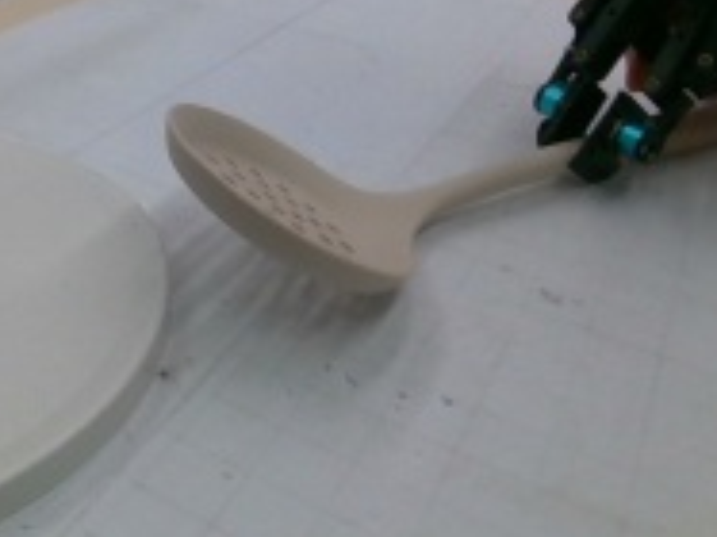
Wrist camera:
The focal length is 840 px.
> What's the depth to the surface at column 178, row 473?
around 230 millimetres
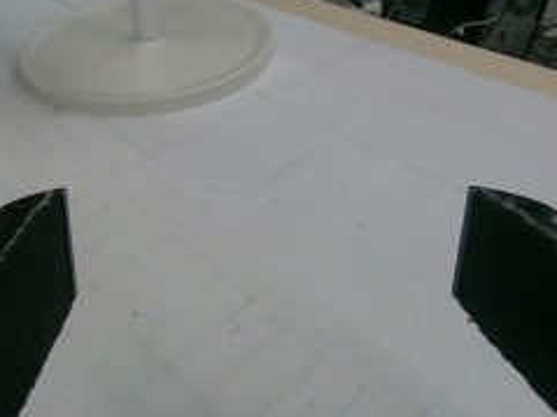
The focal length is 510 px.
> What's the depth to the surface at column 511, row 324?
around 94 millimetres
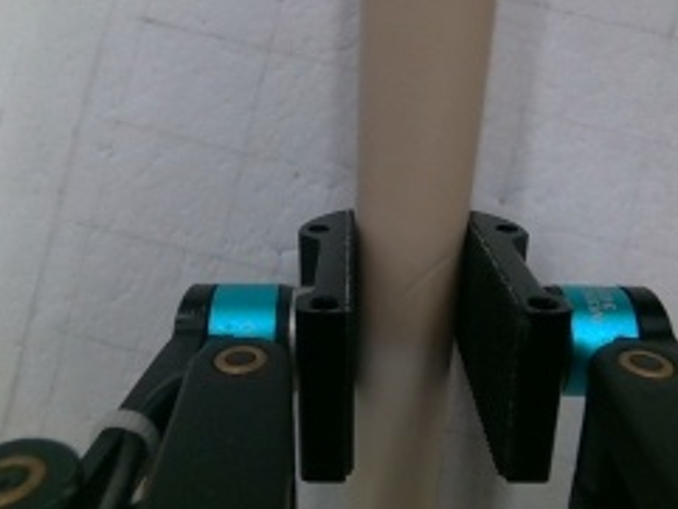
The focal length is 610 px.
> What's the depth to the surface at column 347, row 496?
around 94 millimetres
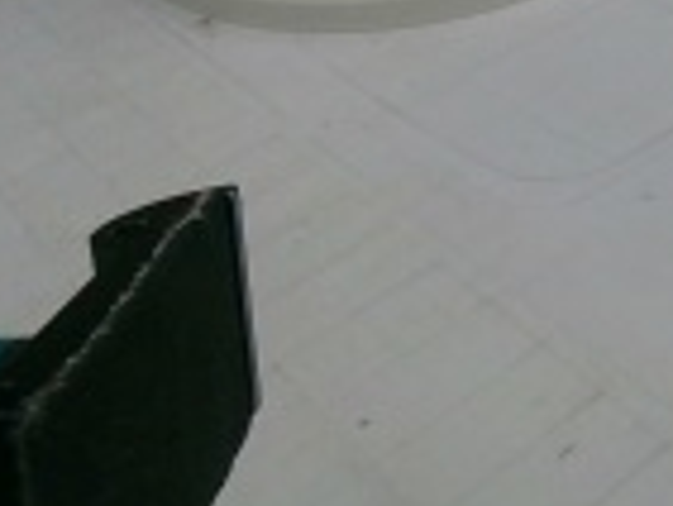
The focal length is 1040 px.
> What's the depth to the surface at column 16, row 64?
around 374 millimetres
